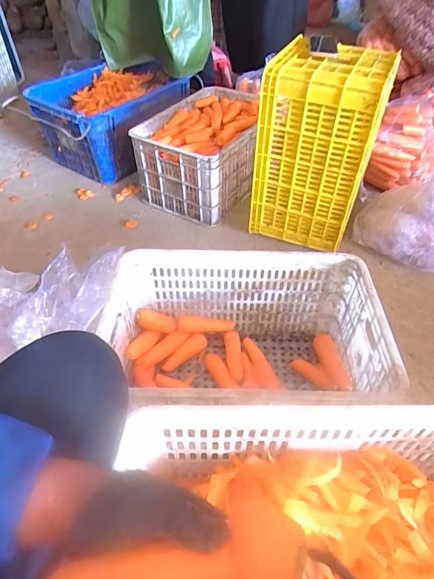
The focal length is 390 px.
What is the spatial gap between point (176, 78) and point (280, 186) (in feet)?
2.576

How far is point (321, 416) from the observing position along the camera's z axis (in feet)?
1.791

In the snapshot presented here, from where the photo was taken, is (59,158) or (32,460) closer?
(32,460)

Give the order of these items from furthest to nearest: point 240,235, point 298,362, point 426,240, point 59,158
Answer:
point 59,158
point 240,235
point 426,240
point 298,362

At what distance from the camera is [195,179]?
1273mm

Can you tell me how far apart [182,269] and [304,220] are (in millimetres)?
515

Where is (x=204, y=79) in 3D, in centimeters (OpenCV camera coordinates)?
(-5.1, -86.9, 159.8)

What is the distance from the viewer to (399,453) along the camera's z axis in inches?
24.48

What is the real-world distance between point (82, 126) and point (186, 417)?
119.5 cm

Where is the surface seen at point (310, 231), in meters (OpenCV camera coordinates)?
(0.296, -0.182, 1.227)

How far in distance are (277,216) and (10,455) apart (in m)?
1.066

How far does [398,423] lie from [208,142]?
1.078 metres

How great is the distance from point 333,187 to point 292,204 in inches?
5.32

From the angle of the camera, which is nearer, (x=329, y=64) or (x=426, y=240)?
(x=329, y=64)

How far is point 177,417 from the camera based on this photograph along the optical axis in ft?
1.789

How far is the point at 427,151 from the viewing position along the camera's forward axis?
1367 millimetres

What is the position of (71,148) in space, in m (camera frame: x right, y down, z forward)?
(-0.566, -0.550, 1.508)

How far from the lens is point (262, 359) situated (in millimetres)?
901

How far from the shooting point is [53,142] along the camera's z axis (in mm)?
1592

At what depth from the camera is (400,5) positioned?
4.679ft

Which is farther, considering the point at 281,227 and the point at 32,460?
the point at 281,227

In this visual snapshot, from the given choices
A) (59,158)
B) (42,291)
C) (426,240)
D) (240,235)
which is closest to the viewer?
(42,291)

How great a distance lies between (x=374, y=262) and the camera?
49.62 inches
